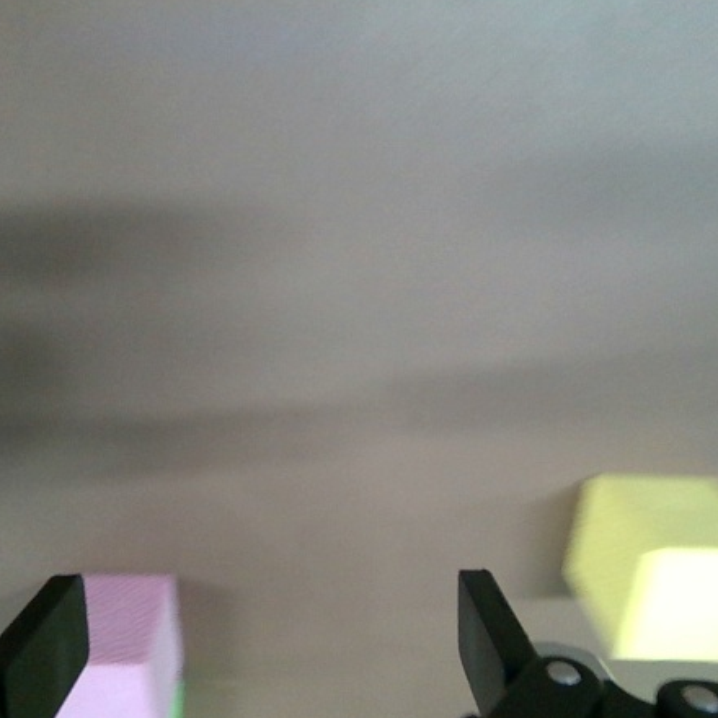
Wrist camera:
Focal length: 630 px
| sideways offset of the yellow cube at <681, 571> from fingertips (m) | right: 0.164 |
| forward reach from fingertips to the yellow cube at <681, 571> (m) | 0.092 |
